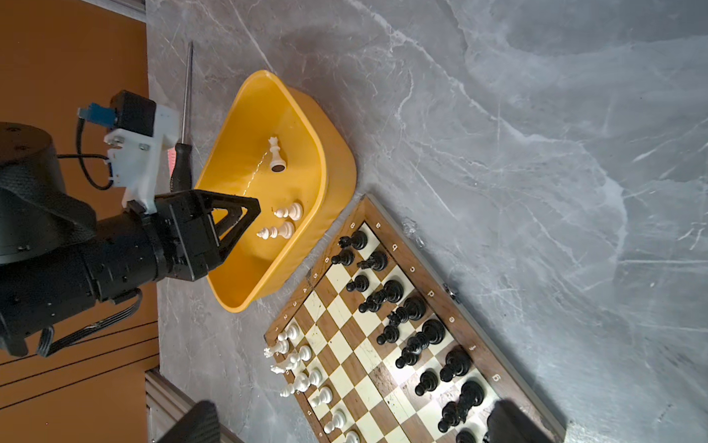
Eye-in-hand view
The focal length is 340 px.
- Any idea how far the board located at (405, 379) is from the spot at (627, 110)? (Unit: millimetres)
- About 259 millimetres.
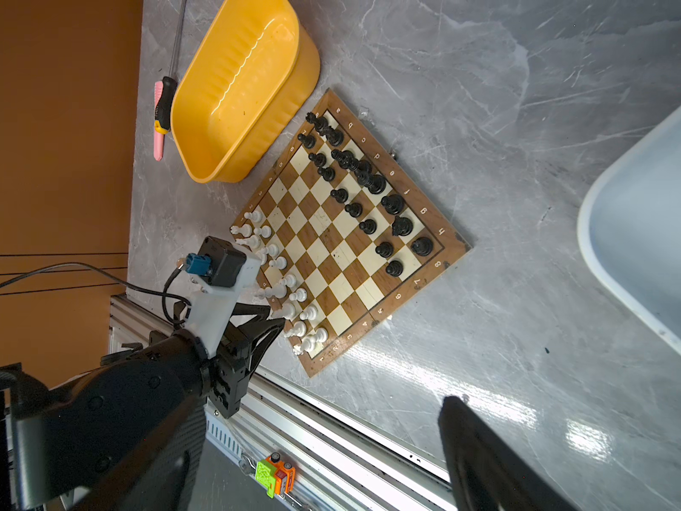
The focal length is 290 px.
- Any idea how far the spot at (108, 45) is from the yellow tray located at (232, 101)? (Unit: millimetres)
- About 419 millimetres.
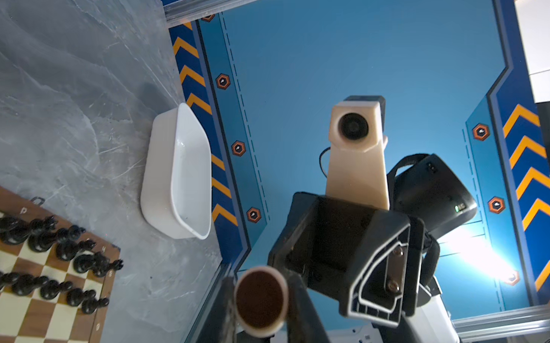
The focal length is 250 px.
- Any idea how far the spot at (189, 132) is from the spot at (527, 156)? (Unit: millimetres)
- About 905 millimetres.
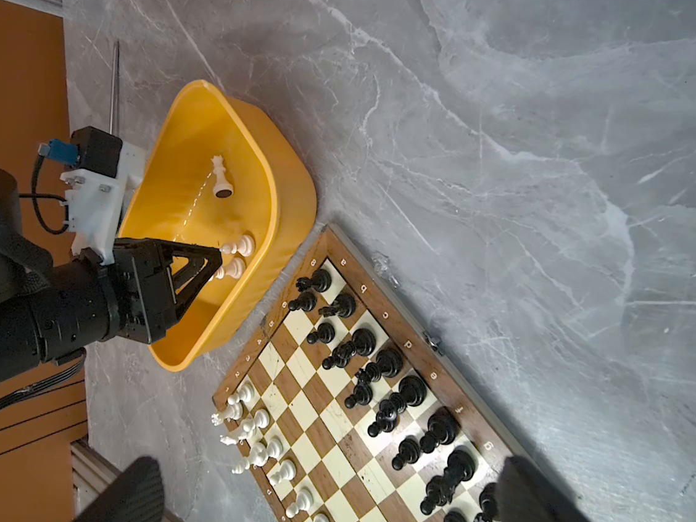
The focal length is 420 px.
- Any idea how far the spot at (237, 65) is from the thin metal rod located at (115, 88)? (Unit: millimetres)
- About 251 millimetres.
